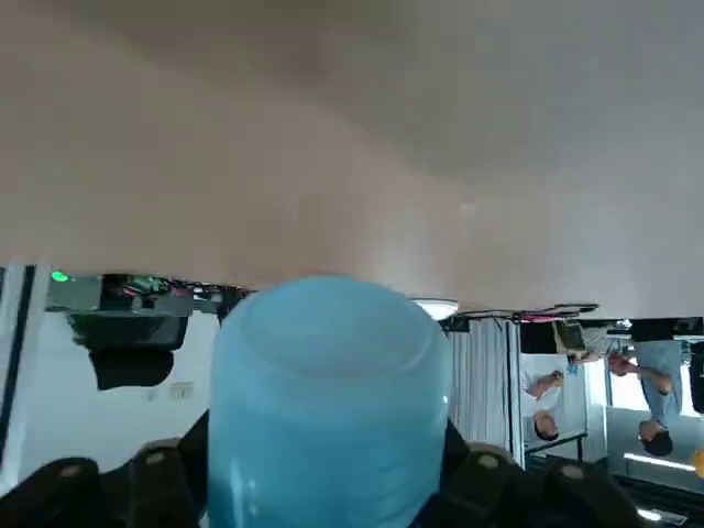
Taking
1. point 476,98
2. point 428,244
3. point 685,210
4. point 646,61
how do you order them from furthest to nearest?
point 428,244, point 685,210, point 476,98, point 646,61

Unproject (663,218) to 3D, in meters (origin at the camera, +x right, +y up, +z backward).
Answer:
(0.193, 0.032, -0.263)

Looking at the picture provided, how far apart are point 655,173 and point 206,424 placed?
21.7 centimetres

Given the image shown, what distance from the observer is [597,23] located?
4.22 inches

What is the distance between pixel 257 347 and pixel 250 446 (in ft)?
0.075

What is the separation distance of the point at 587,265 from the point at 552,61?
1.165 ft

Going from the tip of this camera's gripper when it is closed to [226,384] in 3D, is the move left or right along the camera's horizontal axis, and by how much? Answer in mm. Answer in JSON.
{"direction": "left", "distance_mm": 23}

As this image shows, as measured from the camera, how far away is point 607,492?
0.090 m

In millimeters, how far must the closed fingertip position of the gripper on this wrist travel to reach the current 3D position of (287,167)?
114

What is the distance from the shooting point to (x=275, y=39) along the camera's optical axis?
4.57 inches

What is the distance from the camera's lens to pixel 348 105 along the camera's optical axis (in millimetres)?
149

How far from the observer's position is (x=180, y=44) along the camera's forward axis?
0.393 feet

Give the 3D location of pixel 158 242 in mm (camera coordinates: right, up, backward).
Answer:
(-175, 25, -381)

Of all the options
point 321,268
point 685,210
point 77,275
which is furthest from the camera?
point 77,275

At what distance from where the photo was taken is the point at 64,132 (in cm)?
17.5

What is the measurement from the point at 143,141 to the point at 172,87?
0.051 m

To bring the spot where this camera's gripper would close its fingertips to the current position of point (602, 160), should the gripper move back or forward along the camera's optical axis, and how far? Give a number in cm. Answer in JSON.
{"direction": "forward", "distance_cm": 2.9}

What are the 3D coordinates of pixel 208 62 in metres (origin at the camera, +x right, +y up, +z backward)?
(-0.044, 0.062, -0.127)

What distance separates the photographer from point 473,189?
0.741 ft

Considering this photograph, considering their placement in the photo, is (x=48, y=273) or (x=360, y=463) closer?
(x=360, y=463)

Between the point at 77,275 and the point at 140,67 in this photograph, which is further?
the point at 77,275

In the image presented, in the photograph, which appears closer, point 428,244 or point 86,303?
point 428,244

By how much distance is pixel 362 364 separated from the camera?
0.104m

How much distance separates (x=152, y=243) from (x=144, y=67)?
0.285 meters

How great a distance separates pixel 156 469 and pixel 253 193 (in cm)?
17.1

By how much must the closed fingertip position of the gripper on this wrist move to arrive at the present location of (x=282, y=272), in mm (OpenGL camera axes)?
(-80, 48, -371)

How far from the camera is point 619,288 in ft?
1.890
